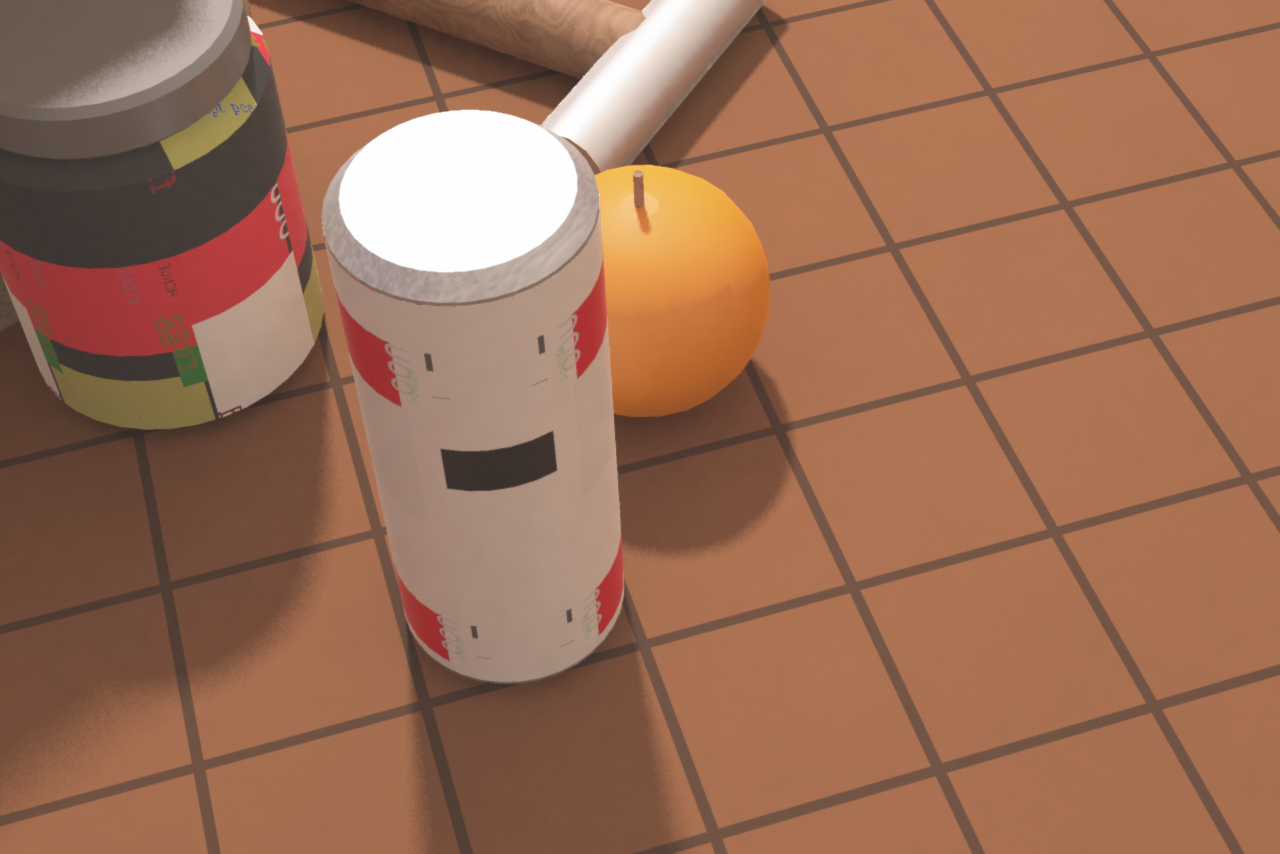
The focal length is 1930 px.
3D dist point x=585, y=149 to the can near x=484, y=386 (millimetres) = 182
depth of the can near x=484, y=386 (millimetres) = 370
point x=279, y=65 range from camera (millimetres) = 604
